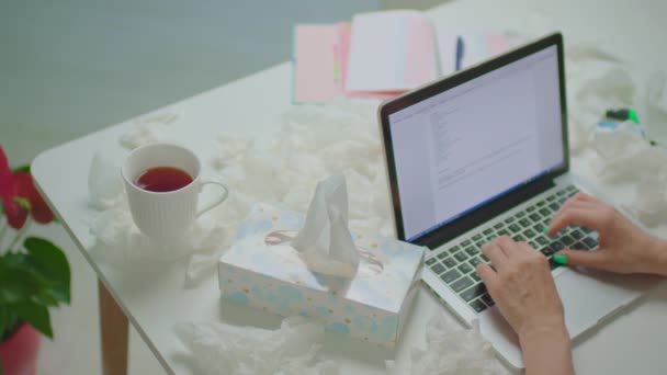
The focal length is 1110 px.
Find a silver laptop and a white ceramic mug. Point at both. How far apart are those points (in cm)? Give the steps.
Silver laptop: pixel (494, 185), depth ≈ 135.0 cm
White ceramic mug: pixel (166, 204), depth ≈ 123.6 cm
Gap in the image plane ≈ 38.2 cm
Depth gap = 135.0 - 123.6 = 11.4 cm
Total distance = √(gap in the image plane² + depth gap²) = √(38.2² + 11.4²) = 39.9 cm
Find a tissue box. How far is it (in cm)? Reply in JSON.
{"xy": [321, 293], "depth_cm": 117.5}
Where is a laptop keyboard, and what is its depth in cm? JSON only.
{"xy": [518, 229], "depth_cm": 133.7}
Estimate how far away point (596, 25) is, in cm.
171.0
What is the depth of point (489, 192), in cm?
134.7
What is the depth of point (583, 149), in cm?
146.6
